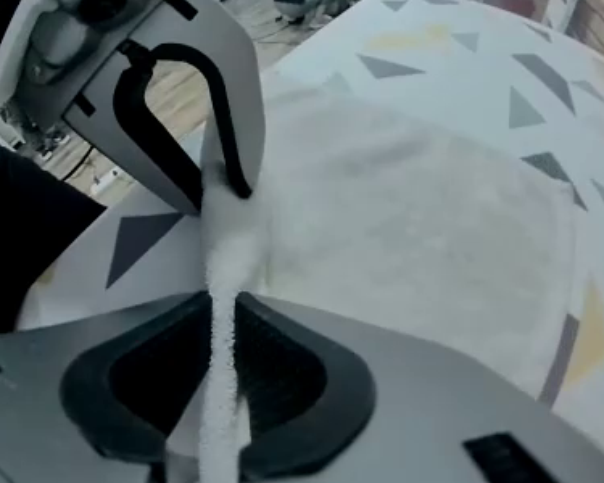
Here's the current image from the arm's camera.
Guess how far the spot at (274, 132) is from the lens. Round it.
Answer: Roughly 0.19 m
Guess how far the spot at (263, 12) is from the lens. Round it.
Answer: Roughly 1.93 m
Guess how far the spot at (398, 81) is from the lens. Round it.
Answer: Roughly 0.21 m
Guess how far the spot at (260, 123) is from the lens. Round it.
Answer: Roughly 0.11 m
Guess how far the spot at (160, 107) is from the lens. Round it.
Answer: Roughly 1.35 m
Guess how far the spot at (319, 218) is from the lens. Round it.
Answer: Roughly 0.16 m
